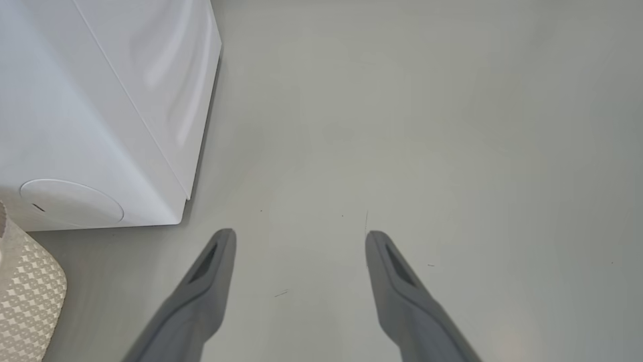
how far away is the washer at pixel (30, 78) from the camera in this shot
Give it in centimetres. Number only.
19.3
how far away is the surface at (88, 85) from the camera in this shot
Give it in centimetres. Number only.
21.4
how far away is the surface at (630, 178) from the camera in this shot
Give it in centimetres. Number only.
39.0
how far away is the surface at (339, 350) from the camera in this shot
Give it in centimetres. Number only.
29.4
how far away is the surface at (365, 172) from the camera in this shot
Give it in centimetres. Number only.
41.0
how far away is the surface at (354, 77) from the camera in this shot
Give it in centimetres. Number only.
51.4
